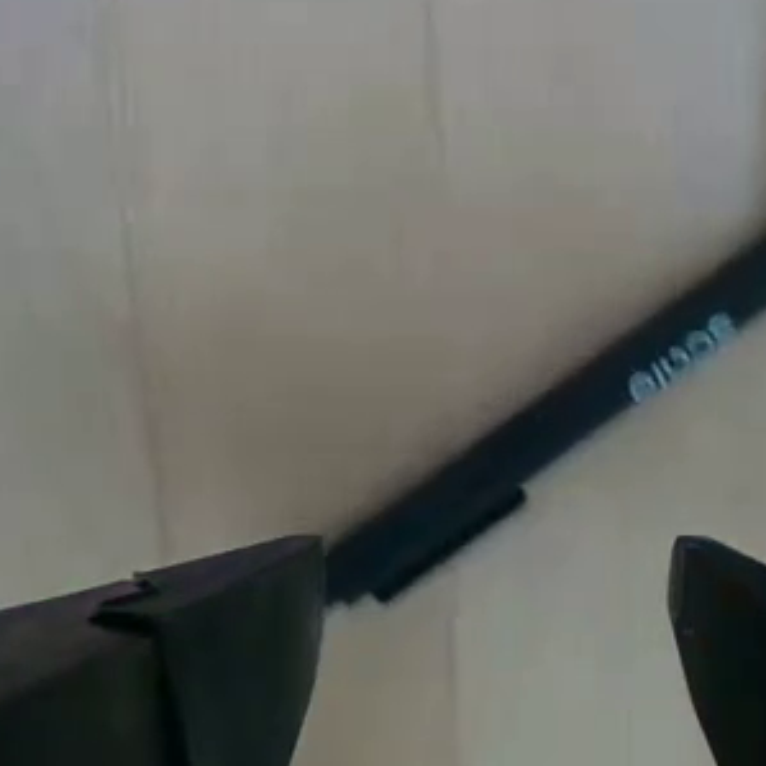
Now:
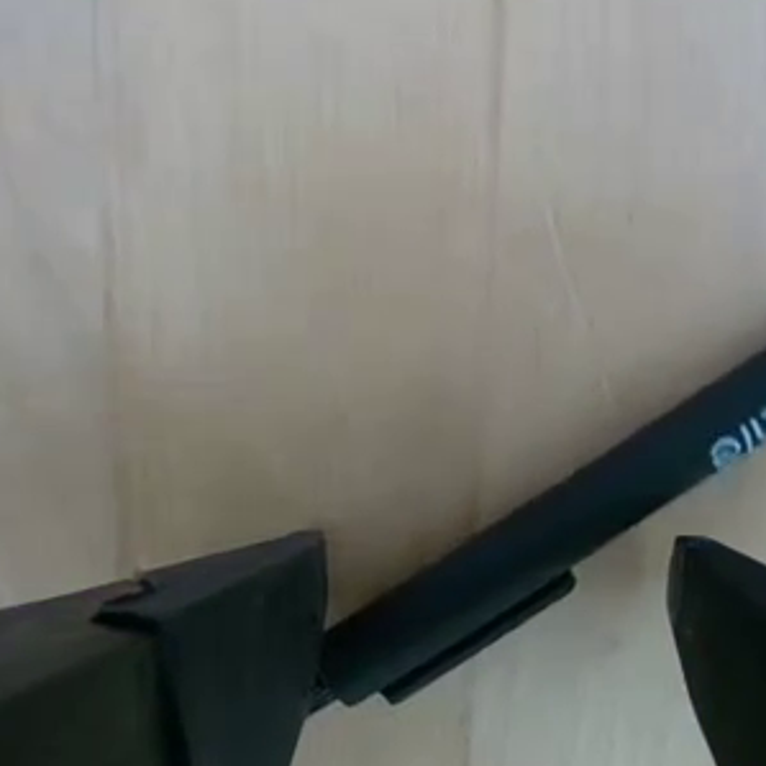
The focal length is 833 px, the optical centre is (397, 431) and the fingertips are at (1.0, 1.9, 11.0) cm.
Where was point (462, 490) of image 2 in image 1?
[432, 423]
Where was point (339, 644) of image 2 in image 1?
[340, 559]
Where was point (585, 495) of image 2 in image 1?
[530, 431]
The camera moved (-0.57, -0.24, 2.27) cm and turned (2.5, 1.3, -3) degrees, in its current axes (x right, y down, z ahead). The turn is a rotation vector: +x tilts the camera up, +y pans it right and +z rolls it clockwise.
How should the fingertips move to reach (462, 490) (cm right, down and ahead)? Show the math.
Same point in image 1: (432, 423)
Lens distortion: small
Corrected for the turn = (432, 423) rotated by (-2.5, -1.3, 3) degrees = (413, 461)
Disparity in x = 413 - 462 = -49 px
Pixels from centre = 413 - 397 = 16 px
Depth = (focal length * move right - pixels from centre * move ahead) / disparity = (833 * (-0.57) - 16 * 2.27) / (-49) = (-474.81 - 36.32) / (-49) = -511.13 / (-49) = 10.4 cm
Right of the camera = (x - centre x) * depth / focal length = (462 - 397) * 10.4 / 833 = 0.8 cm
Down from the camera = (y - centre y) * depth / focal length = (490 - 431) * 10.4 / 833 = 0.7 cm
From the fingertips = (right, down, depth) - fingertips = (0.8, 0.7, 10.4) - (1.0, 1.9, 11.0) = (-0.2, -1.2, -0.6) cm
Would closing now pinch that exact spot? maybe
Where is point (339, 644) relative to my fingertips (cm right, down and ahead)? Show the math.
Same point in image 1: (340, 559)
Lens distortion: small
Corrected for the turn = (340, 559) rotated by (-2.5, -1.3, 3) degrees = (313, 593)
Disparity in y = 593 - 644 = -51 px
Pixels from centre = 593 - 431 = 162 px
Depth = (focal length * move down - pixels from centre * move ahead) / disparity = (833 * (-0.24) - 162 * 2.27) / (-51) = (-199.92 - 367.74) / (-51) = -567.66 / (-51) = 11.1 cm
Right of the camera = (x - centre x) * depth / focal length = (339 - 397) * 11.1 / 833 = -0.8 cm
Down from the camera = (y - centre y) * depth / focal length = (644 - 431) * 11.1 / 833 = 2.8 cm
From the fingertips = (right, down, depth) - fingertips = (-0.8, 2.8, 11.1) - (1.0, 1.9, 11.0) = (-1.8, 0.9, 0.1) cm
Would closing now pinch that exact spot? yes
